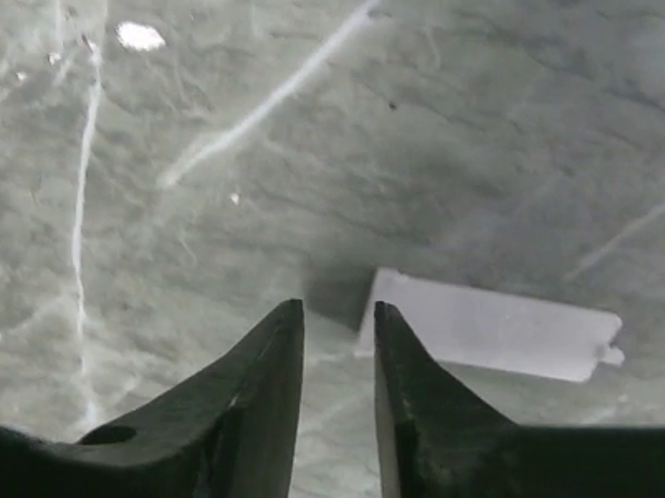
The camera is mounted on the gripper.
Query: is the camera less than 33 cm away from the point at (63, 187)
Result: yes
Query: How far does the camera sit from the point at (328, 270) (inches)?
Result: Close to 6.0 in.
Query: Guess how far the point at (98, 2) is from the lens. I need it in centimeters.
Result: Close to 11.8 cm.
